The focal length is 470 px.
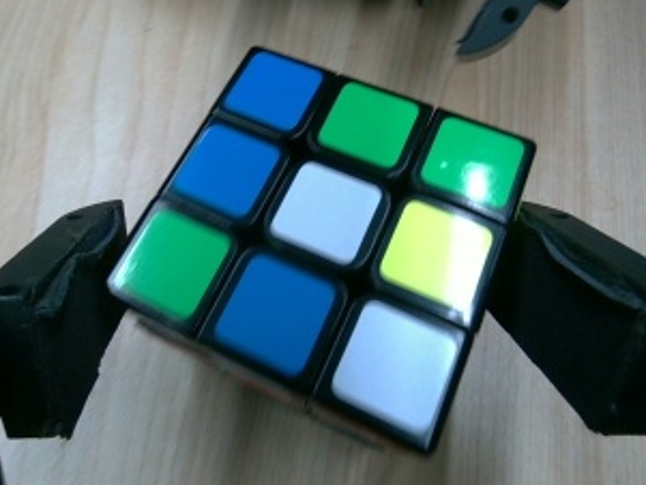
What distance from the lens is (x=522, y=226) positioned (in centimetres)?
8.1

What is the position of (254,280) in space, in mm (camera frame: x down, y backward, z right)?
(5, -66, -10)

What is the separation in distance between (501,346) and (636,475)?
0.130 ft

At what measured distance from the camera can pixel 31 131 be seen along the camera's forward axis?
14.5 cm

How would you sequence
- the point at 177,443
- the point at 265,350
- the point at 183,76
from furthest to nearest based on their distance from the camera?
the point at 183,76 > the point at 177,443 > the point at 265,350

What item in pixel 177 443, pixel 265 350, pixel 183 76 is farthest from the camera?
pixel 183 76

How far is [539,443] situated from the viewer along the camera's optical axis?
118 mm

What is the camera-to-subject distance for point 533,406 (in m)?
0.122

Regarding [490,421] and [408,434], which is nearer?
[408,434]

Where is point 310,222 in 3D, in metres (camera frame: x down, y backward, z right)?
(-0.003, -0.070, -0.002)

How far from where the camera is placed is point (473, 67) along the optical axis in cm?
16.2

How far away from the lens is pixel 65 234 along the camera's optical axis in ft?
0.244

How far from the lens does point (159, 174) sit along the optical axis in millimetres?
141

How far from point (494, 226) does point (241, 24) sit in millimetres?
134

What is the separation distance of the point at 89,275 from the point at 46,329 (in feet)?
0.041

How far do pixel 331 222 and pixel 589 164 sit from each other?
11.4 centimetres

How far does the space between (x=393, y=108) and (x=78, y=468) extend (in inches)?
4.36

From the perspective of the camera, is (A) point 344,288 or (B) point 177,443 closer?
(A) point 344,288

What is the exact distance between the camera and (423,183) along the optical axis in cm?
7.3

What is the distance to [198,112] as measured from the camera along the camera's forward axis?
0.495ft

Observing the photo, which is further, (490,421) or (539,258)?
(490,421)

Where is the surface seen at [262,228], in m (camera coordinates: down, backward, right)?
(-0.002, -0.069, -0.009)

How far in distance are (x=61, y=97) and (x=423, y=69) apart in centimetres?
12.4
